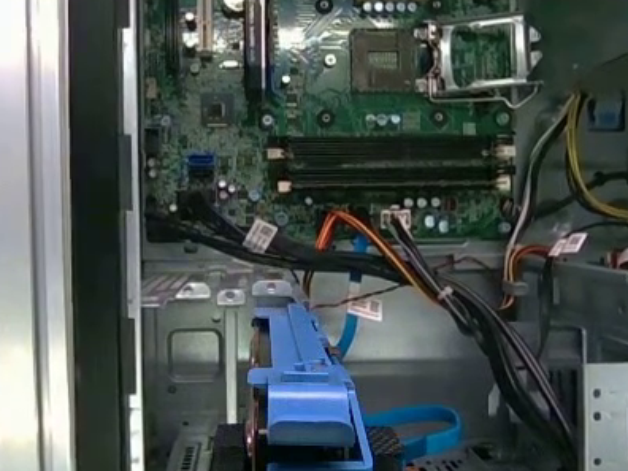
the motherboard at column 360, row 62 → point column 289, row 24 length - 5.4 cm.
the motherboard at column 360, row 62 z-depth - 41.9 cm.
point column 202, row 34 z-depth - 40.0 cm.
